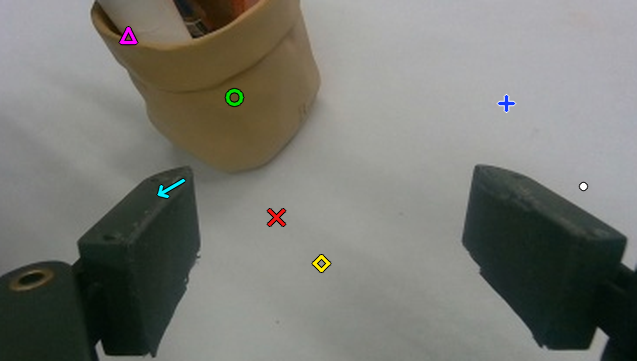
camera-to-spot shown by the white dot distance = 17.1 cm
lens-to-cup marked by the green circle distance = 14.6 cm
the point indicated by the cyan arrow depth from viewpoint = 8.3 cm
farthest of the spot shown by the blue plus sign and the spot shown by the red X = the spot shown by the blue plus sign
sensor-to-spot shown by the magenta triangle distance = 13.8 cm
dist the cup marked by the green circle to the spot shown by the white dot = 15.5 cm
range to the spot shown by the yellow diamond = 15.7 cm
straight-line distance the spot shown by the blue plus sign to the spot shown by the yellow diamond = 12.8 cm
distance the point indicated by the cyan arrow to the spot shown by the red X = 9.0 cm
